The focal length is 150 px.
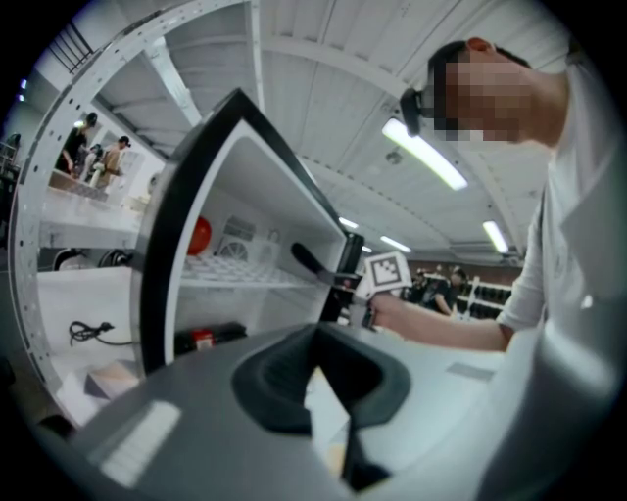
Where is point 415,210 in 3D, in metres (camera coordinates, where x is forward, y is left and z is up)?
(2.852, -2.237, 0.886)

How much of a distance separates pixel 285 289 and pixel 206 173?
428 millimetres

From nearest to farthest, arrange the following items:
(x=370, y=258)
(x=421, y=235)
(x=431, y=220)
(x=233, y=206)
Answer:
(x=370, y=258) → (x=233, y=206) → (x=431, y=220) → (x=421, y=235)

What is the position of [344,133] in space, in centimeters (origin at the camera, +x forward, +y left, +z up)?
(171.0, -40.4, 162.8)

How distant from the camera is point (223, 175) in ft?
0.65

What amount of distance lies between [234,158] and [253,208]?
0.755 ft

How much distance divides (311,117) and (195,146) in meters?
2.29

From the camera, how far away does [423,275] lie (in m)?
3.69

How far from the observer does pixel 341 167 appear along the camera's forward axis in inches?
98.09

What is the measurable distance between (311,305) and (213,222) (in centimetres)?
34.5

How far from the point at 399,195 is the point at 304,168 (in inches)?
123.14

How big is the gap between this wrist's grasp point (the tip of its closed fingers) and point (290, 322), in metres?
0.39

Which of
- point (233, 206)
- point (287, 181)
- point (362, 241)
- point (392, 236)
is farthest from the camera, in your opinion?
point (392, 236)

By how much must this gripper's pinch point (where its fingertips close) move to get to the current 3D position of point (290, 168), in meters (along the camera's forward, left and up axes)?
(0.054, 0.038, 0.153)

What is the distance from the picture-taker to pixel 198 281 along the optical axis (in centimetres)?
13.8

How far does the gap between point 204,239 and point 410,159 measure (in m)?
2.50

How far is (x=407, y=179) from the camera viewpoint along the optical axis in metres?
2.11

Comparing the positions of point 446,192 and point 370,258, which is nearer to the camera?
point 370,258

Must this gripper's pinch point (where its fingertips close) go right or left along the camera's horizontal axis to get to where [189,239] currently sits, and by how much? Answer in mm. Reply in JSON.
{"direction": "left", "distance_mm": 105}

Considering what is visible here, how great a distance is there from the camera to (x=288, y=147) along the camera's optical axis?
147 mm

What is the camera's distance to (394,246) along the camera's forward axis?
15.100 feet

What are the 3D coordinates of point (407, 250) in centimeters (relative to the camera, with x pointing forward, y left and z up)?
(445.4, -306.0, 1.8)

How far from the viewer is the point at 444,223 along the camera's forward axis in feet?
8.99

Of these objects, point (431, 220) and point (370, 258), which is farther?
point (431, 220)

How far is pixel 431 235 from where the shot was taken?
319.9 centimetres

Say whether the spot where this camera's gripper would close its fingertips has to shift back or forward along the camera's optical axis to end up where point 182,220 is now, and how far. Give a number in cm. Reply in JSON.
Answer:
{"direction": "back", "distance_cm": 2.4}

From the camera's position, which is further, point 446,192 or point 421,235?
point 421,235
